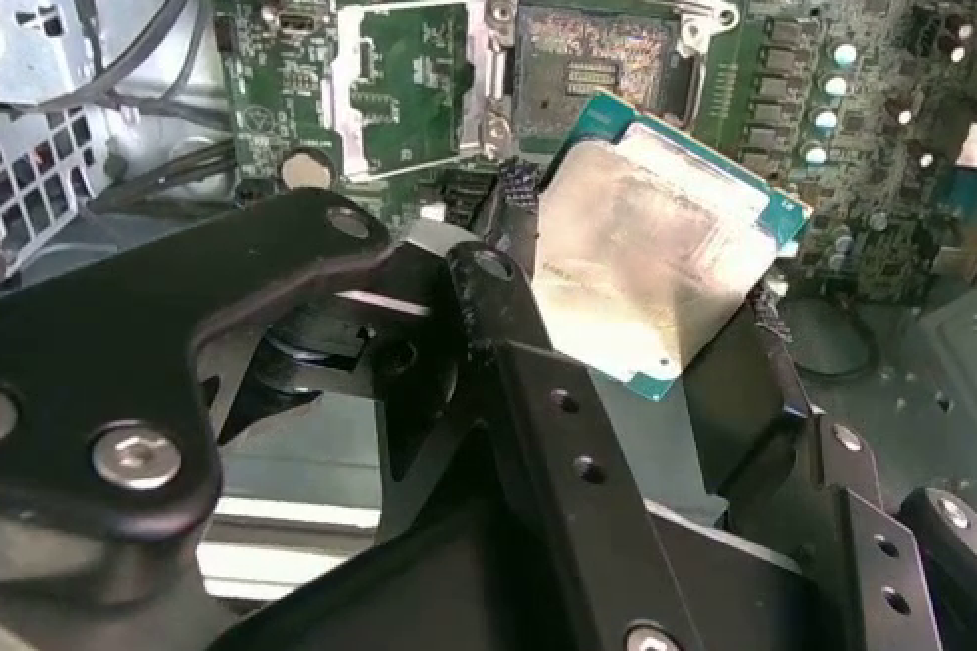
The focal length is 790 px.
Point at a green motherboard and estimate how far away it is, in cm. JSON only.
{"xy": [426, 2], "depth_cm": 27.0}
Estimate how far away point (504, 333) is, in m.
0.097
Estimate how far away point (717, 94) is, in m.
0.306
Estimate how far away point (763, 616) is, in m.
0.082
